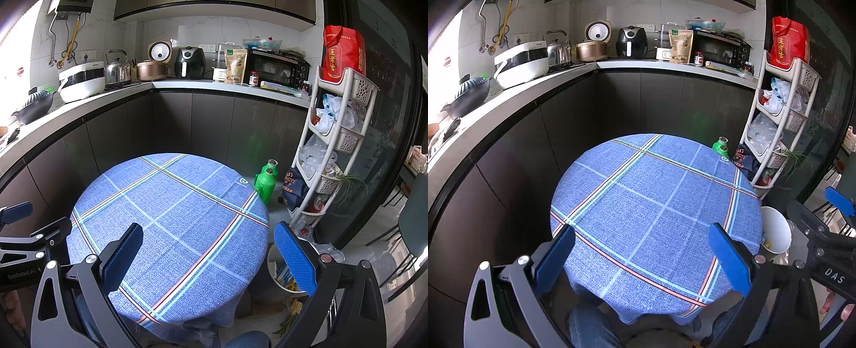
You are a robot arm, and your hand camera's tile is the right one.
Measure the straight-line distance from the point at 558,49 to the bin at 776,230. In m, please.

The distance of the point at 558,49 from the bin at 776,230 is about 1.576 meters.

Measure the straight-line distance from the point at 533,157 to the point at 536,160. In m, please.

The distance of the point at 533,157 from the point at 536,160 is about 0.022 meters.

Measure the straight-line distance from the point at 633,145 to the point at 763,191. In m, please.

The distance of the point at 633,145 from the point at 763,191 is about 1.026 meters.

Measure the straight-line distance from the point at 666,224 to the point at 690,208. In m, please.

The distance of the point at 666,224 from the point at 690,208 is about 0.076 meters.

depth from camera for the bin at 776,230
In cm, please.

The bin at 776,230 sits 47.3 centimeters from the camera.

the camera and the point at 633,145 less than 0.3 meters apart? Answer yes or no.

No

